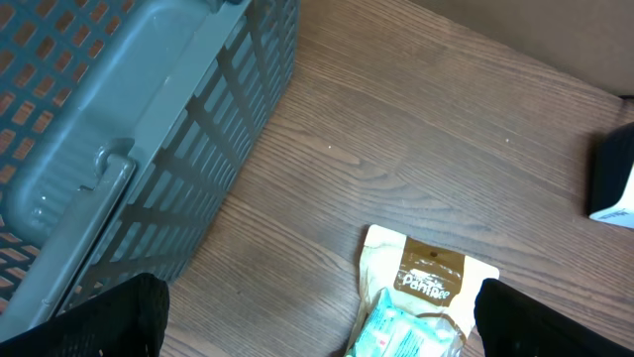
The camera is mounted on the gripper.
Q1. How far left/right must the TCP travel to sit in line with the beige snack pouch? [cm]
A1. Roughly 12.4 cm to the right for the beige snack pouch.

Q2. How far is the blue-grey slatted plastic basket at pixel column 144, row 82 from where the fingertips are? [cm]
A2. The blue-grey slatted plastic basket is 43.7 cm away.

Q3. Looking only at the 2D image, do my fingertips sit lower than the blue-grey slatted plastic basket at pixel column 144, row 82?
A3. Yes.

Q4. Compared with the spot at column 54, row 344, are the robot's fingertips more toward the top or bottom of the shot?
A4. The robot's fingertips are closer to the top edge than the spot at column 54, row 344.

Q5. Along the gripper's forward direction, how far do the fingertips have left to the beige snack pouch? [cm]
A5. About 20.0 cm, forward only.

